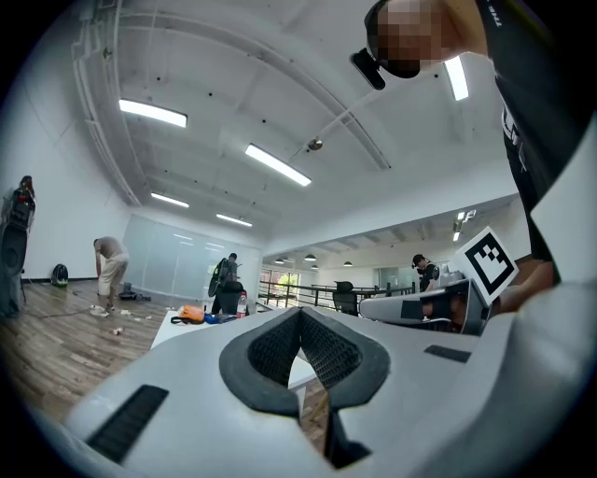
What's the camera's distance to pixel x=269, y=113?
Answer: 6.7 feet
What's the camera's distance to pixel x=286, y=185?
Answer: 13.5 feet
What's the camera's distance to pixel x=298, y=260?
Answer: 20.9 feet
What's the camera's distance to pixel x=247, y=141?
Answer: 8.7 feet
